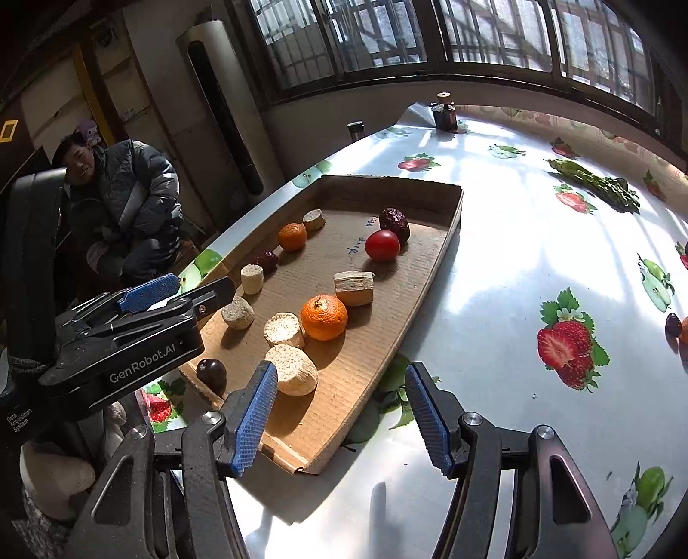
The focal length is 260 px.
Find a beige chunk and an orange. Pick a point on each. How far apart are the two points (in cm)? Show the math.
Beige chunk: pixel (297, 373), depth ≈ 16.0 cm
Orange: pixel (323, 313), depth ≈ 18.9 cm
Gap across the image ≈ 4.0 cm
Depth gap = 18.9 − 16.0 = 2.9 cm
Distance = √(gap across the image² + depth gap²) = √(4.0² + 2.9²) = 4.9 cm
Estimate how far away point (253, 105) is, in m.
1.453
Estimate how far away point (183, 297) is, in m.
0.127
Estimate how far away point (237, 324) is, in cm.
22.9
